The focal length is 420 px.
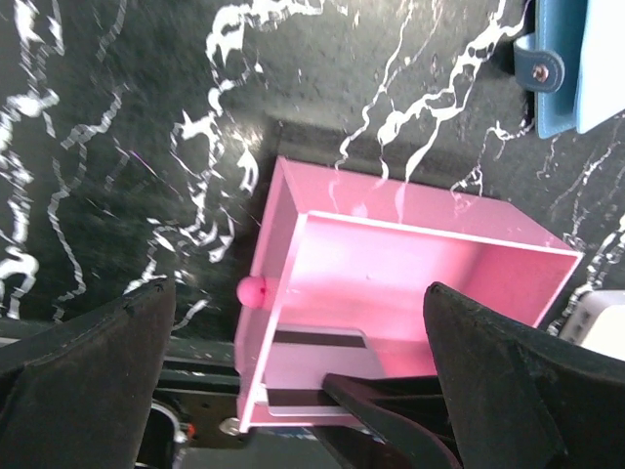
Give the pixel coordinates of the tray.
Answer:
[296,293]

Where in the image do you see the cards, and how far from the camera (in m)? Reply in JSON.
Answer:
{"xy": [337, 366], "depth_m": 0.280}

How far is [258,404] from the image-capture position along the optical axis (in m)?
0.24

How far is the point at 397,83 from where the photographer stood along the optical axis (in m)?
0.24

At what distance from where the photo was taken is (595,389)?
2.46 inches

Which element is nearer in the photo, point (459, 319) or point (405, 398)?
point (459, 319)

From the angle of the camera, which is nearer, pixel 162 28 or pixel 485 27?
pixel 162 28

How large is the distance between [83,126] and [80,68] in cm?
2.9

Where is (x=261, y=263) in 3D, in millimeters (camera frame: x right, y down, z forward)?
(-31, 18, 256)

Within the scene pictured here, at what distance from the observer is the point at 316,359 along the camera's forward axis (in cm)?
28.1

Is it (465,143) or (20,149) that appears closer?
(20,149)

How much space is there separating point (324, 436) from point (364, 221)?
140 millimetres

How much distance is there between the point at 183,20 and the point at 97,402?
181 millimetres

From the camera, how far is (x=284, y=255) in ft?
0.66

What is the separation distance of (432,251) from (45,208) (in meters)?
0.25

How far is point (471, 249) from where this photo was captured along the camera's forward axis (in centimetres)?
30.6

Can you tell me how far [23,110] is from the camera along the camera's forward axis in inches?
8.25

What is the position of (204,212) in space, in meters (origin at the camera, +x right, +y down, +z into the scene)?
(-0.066, -0.013, 0.257)

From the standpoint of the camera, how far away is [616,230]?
0.34 m
